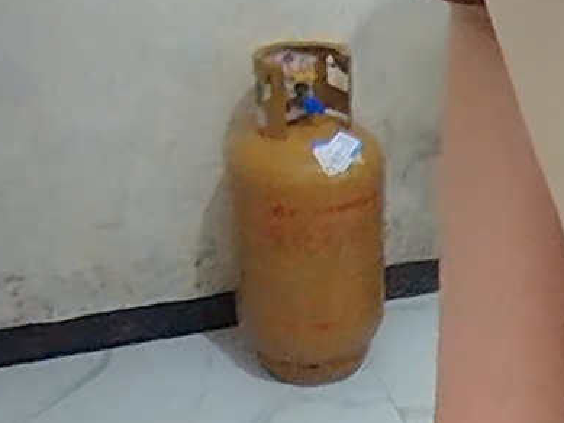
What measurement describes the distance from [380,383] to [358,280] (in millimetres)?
225

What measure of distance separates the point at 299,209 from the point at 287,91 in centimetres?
24.2

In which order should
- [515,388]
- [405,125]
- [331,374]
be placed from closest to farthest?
1. [515,388]
2. [331,374]
3. [405,125]

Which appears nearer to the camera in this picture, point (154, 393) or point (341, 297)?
point (341, 297)

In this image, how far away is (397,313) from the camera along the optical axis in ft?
6.420

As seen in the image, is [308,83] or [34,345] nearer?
[308,83]

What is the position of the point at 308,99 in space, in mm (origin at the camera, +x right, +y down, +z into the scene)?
(51, -221, 1661)

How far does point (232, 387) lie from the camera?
1.966 meters

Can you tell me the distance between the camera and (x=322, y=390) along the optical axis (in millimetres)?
1757

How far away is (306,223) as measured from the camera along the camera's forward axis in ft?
5.208

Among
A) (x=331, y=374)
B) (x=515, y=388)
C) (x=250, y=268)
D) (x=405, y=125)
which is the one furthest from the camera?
(x=405, y=125)

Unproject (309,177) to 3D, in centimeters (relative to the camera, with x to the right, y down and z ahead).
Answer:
(5.2, -6.5, 160.5)

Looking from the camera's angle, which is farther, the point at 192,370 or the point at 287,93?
the point at 192,370

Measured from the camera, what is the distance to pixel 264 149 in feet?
5.381

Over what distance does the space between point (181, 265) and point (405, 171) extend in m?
0.573

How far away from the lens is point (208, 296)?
6.677 feet

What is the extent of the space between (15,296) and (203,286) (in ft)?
1.391

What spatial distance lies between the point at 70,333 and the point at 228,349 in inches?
14.26

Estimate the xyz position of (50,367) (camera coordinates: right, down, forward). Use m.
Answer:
(-0.516, 0.347, 1.905)

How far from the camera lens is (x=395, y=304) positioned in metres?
1.919

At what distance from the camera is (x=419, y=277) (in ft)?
6.616

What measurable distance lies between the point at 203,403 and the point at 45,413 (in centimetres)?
34.4

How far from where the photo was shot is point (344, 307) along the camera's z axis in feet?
5.751
